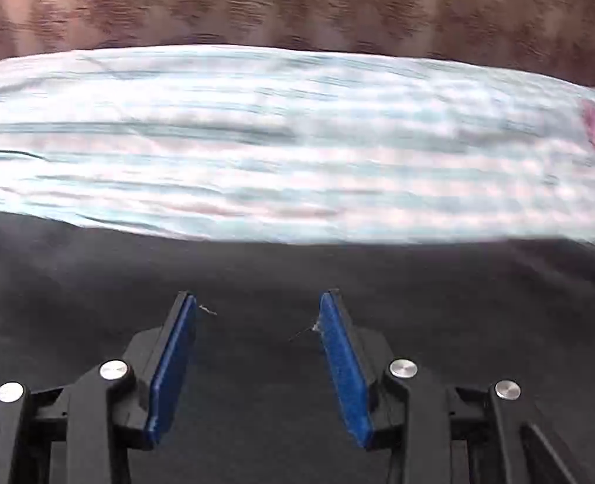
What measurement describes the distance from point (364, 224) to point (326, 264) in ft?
0.180

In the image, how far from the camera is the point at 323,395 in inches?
6.55

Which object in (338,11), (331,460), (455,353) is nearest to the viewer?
(331,460)

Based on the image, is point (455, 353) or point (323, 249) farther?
point (323, 249)

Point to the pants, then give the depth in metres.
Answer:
[263,466], 0.144 metres

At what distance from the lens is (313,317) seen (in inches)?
7.51

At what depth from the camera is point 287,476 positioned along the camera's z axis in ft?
0.463

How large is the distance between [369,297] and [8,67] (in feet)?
1.904

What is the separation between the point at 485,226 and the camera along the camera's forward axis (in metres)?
0.247

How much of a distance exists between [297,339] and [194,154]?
0.182 metres

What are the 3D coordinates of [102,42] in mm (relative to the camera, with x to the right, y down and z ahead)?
(-407, -416, 592)

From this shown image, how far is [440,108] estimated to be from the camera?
1.055ft

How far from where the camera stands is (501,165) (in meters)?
0.290

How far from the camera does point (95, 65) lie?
13.91 inches

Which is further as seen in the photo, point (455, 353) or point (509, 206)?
point (509, 206)

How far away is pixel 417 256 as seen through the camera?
0.211m

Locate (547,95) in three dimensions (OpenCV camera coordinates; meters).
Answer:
(0.315, -0.167, 0.339)

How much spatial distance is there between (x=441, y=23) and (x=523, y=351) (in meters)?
0.650
